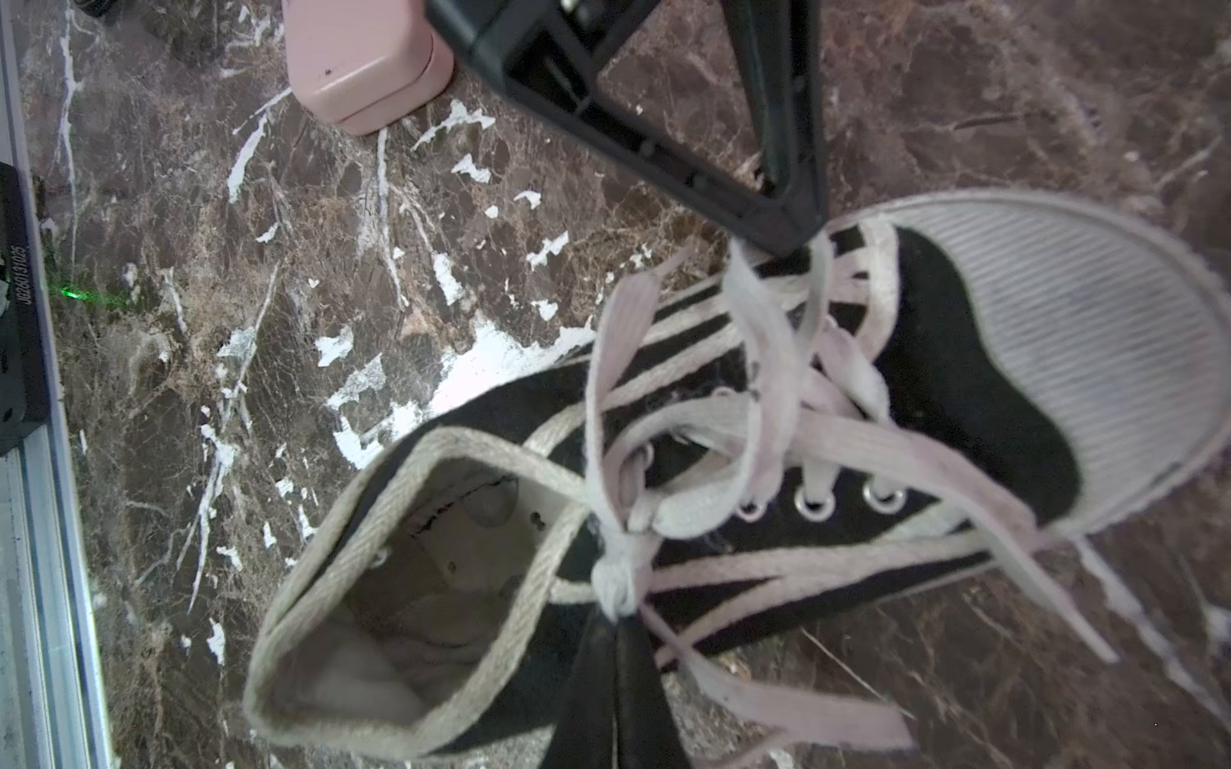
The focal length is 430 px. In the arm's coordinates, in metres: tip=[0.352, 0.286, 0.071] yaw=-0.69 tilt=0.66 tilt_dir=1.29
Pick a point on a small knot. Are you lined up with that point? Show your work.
Small knot: at (617, 584)
Going straight down, the gripper lands at: (661, 561)
Error right in the image ≈ 0.003 m
Error up in the image ≈ 0.012 m, after correcting for the viewing angle (in raw pixels, the point is below the landing spot)
Image right, in the arm's axes = (cos(yaw), sin(yaw)) = (cos(-0.69), sin(-0.69)) = (0.771, -0.637)
Image up, in the arm's axes = (-sin(yaw), cos(yaw)) = (0.637, 0.771)
Move = error right × image right + error up × image up = 0.003 × (0.771, -0.637) + 0.012 × (0.637, 0.771) = (0.010, 0.007) m
New position = tip + move = (0.352, 0.286) + (0.010, 0.007) = (0.362, 0.293) m
Distance to move = √(0.010² + 0.007²) = 0.012 m
Lined up (within 0.02 m)? 0.012 < 0.02, so yes
